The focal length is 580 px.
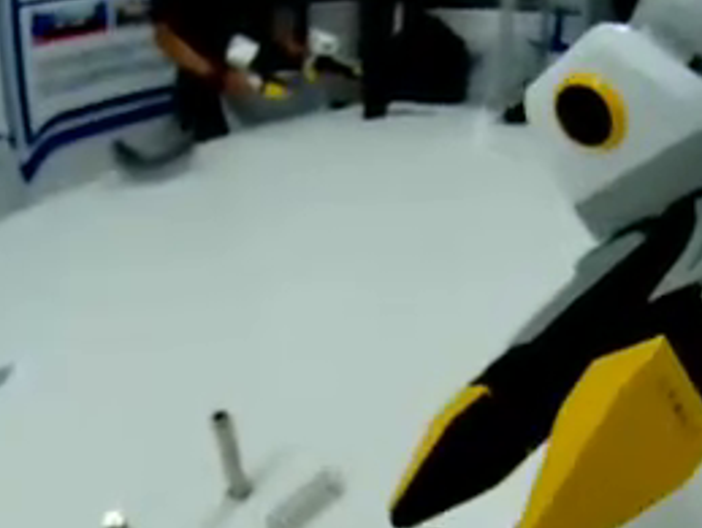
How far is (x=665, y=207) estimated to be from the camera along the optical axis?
169 millimetres

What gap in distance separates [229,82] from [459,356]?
1.16 meters

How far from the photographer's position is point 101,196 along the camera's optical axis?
1.00 meters

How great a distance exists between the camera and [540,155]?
1145 mm

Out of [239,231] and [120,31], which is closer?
[239,231]

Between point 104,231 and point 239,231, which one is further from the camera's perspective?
point 104,231

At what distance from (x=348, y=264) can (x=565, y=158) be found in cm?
44.2

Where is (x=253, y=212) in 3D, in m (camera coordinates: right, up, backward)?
(-0.138, 0.076, -0.814)

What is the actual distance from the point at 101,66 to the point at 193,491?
2.39 m

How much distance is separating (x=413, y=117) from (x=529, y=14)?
1888mm

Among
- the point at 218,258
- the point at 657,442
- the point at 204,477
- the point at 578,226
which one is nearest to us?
the point at 657,442

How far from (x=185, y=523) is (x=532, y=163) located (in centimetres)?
94.6

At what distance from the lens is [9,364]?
0.47 metres

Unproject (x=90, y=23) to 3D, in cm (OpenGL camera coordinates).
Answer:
(-109.9, 107.4, -212.7)

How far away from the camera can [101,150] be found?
2.35 m

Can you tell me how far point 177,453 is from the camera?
353mm

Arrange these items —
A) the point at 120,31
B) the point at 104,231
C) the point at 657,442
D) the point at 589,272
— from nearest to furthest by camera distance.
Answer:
the point at 657,442 → the point at 589,272 → the point at 104,231 → the point at 120,31

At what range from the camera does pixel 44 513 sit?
303mm

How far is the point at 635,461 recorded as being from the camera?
10.7 cm

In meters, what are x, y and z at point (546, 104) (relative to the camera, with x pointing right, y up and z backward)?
(0.063, 0.056, -0.182)

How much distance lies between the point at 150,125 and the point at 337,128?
1.48 meters

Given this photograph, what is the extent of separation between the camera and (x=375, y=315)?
0.51m

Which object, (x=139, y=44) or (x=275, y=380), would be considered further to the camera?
(x=139, y=44)
